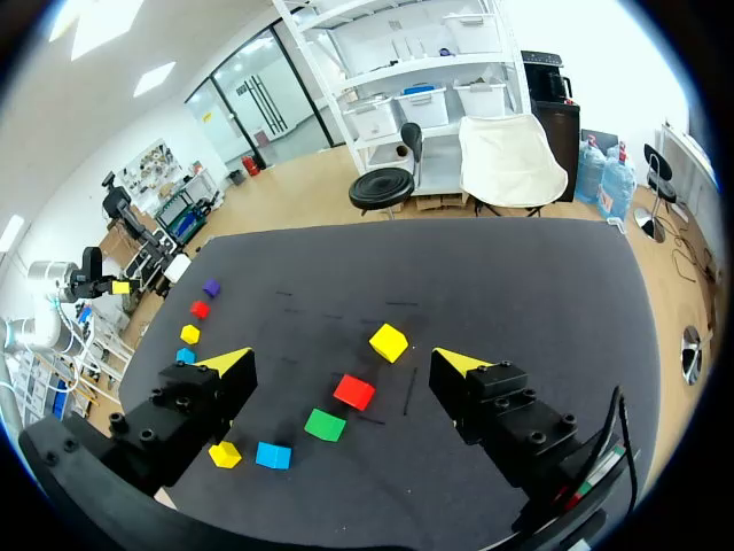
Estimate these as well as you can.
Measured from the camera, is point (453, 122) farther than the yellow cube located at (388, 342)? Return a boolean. true
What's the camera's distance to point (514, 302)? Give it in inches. 10.0
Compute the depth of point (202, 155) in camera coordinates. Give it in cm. 399.3
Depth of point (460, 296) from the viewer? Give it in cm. 29.6
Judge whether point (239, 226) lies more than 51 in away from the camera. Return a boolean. true
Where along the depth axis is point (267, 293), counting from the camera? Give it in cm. 45.2
